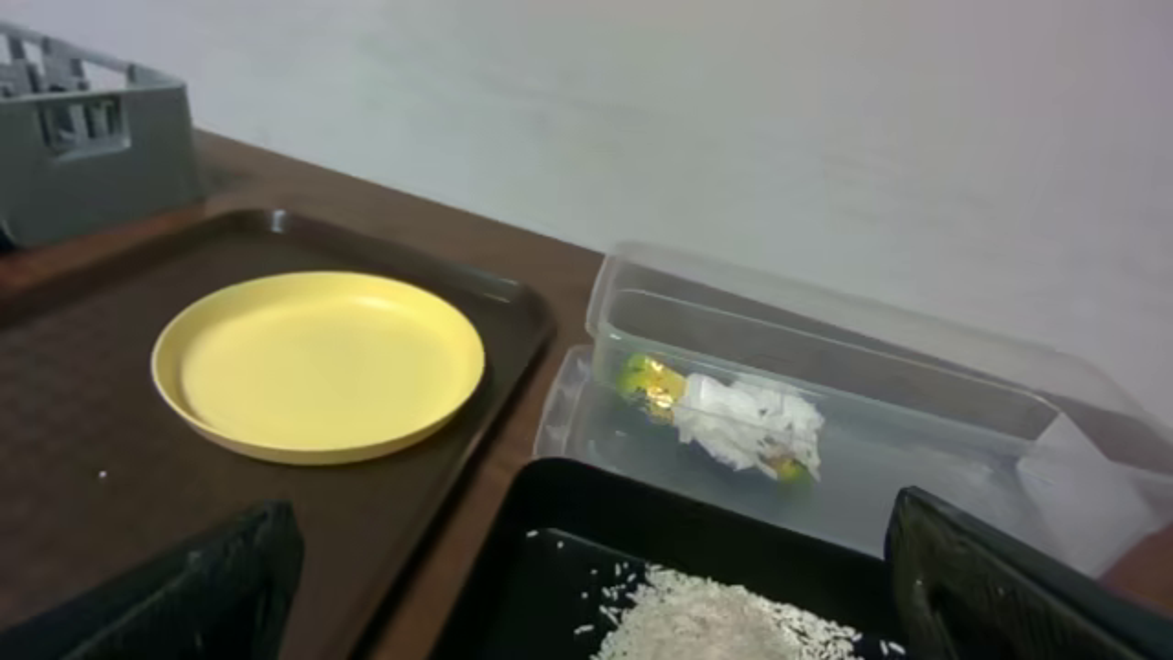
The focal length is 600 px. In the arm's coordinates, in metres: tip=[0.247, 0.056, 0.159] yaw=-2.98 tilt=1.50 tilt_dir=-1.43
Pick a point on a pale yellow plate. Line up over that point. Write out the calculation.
Pale yellow plate: pixel (319, 365)
Spot straight below the gripper: below the picture
Offset right in the picture ≈ -0.139 m
Offset up in the picture ≈ 0.248 m
Picture right, in the arm's axes = (cos(yaw), sin(yaw)) = (cos(-2.98), sin(-2.98)) = (-0.987, -0.161)
Picture up, in the arm's axes = (-sin(yaw), cos(yaw)) = (0.161, -0.987)
Move = offset right * picture right + offset up * picture up = -0.139 * (-0.987, -0.161) + 0.248 * (0.161, -0.987) = (0.177, -0.222) m
New position = tip + move = (0.247, 0.056) + (0.177, -0.222) = (0.424, -0.166) m
Distance to move = sqrt(0.177^2 + (-0.222)^2) = 0.284 m
Lined up already (within 0.02 m)? 0.284 >= 0.02, so no
